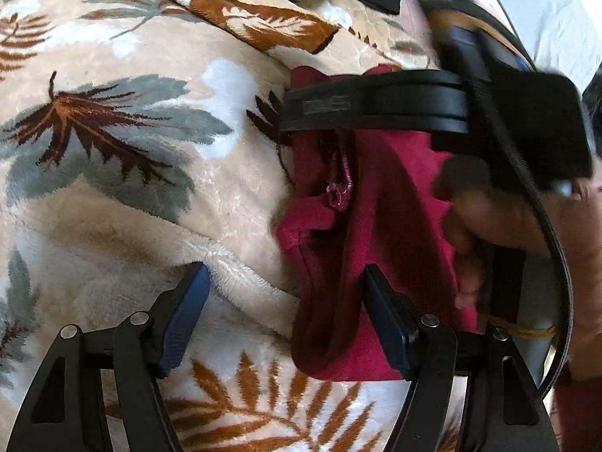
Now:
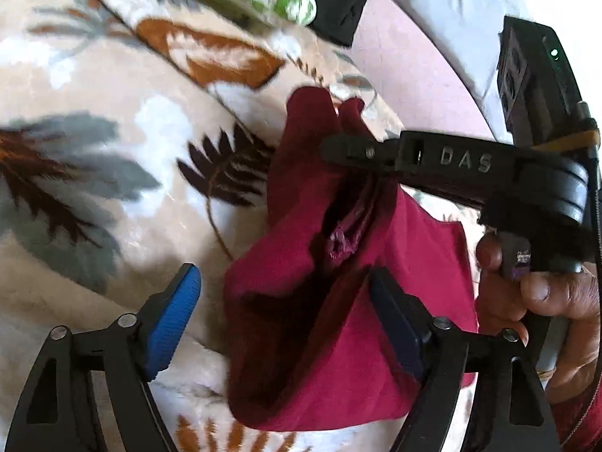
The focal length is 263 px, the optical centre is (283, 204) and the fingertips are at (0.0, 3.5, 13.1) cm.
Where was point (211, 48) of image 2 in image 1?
[265, 17]
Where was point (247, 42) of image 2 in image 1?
[299, 11]
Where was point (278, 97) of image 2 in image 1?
[336, 60]
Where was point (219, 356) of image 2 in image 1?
[283, 294]
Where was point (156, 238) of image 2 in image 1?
[229, 177]
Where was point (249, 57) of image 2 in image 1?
[303, 24]
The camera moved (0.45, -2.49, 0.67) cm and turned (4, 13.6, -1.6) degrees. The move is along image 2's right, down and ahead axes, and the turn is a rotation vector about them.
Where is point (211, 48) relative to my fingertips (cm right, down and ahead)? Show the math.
Same point in image 1: (265, 17)
Lens distortion: too large to triangulate
Depth by eye ~ 22.8 cm
Right of the camera ~ -7.4 cm
Down from the camera ~ -16.0 cm
From the fingertips = (right, down, depth) - fingertips = (-7.4, -16.0, 22.8) - (0.0, 3.5, 13.1) = (-7.4, -19.5, 9.7) cm
Would closing now pinch that exact spot? no
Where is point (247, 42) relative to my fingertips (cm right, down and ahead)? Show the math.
Same point in image 1: (299, 11)
Lens distortion: too large to triangulate
Depth by eye ~ 25.3 cm
Right of the camera ~ -4.0 cm
Down from the camera ~ -18.1 cm
From the fingertips = (right, down, depth) - fingertips = (-4.0, -18.1, 25.3) - (0.0, 3.5, 13.1) = (-4.0, -21.6, 12.2) cm
Would closing now pinch that exact spot? no
